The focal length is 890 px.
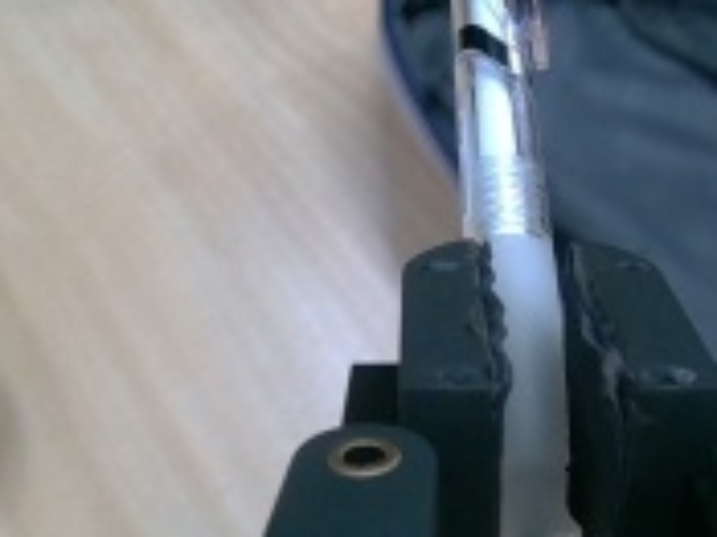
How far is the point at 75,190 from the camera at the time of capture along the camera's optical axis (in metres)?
0.242

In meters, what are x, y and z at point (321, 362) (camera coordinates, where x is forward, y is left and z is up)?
(0.210, 0.008, -0.022)

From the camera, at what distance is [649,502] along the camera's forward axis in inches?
2.99

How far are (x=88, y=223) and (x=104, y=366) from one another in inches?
1.72

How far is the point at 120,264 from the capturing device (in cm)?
22.8

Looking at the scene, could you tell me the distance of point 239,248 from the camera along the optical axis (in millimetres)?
230

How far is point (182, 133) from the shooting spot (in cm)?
25.5

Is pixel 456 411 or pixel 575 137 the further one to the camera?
pixel 575 137

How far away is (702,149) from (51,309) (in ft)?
0.574

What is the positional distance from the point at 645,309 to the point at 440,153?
0.384 feet

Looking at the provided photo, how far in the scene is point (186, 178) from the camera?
0.244 metres

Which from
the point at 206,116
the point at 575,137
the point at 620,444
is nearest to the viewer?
the point at 620,444

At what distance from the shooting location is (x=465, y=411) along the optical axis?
3.10 inches

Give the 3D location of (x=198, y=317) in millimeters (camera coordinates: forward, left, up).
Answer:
(217, 37, -12)

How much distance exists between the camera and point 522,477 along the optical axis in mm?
93

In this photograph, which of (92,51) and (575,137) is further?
(92,51)

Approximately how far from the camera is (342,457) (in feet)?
0.244

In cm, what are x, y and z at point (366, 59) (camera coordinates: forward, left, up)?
(27.4, -0.3, 6.4)

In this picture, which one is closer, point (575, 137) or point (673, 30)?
point (575, 137)

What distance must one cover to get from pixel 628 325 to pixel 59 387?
6.08 inches

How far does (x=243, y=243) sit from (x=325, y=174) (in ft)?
0.103

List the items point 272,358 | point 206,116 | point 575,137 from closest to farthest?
point 272,358, point 575,137, point 206,116

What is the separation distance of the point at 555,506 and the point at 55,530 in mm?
129
